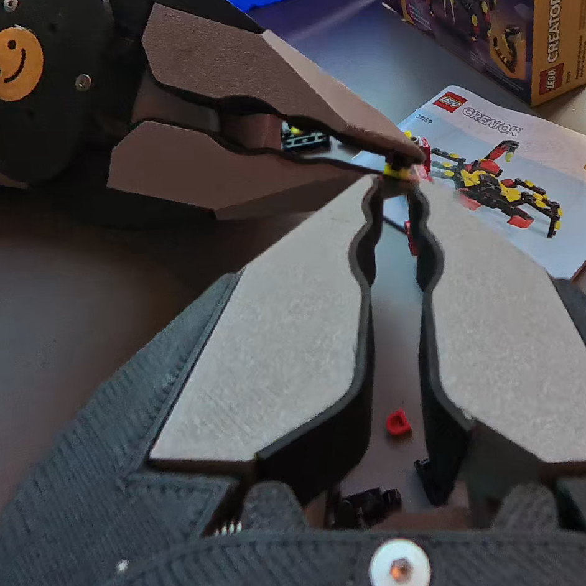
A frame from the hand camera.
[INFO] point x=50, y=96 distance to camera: 183 mm
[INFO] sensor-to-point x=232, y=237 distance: 268 mm
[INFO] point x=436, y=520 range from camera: 161 mm
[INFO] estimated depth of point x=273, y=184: 157 mm
